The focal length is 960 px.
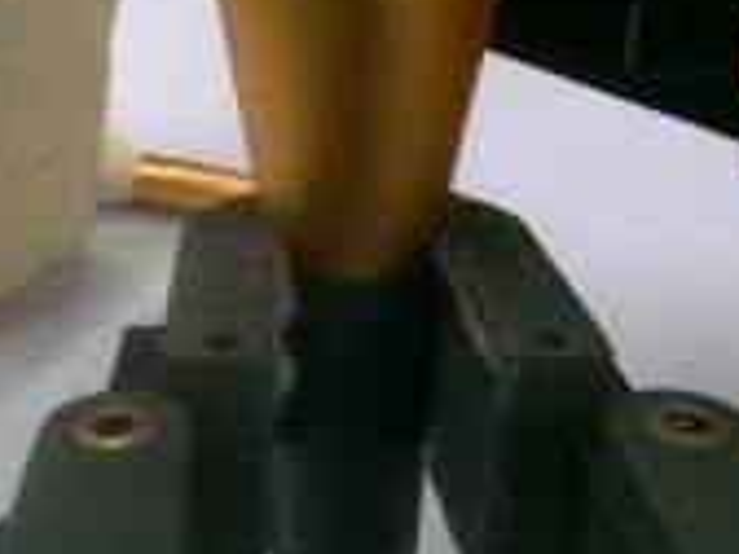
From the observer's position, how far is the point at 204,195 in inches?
13.16

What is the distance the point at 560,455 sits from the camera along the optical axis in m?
0.069

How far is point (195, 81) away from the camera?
0.422m

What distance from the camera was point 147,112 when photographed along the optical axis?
1.287ft

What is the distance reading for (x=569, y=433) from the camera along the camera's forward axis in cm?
6.8

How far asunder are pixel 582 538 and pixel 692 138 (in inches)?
17.92

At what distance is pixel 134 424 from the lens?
2.54 inches

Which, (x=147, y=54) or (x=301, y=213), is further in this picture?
(x=147, y=54)

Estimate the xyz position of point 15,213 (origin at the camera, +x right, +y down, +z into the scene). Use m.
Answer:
(-0.098, -0.018, 0.254)

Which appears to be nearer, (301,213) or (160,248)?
(301,213)

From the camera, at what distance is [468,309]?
3.01 inches

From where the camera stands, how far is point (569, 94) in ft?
1.644

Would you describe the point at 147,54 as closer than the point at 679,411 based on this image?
No

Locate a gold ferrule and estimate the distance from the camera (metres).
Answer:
[358, 19], 0.075 metres

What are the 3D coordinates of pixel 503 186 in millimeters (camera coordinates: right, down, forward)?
(55, -38, 406)

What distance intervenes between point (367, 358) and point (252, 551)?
21mm
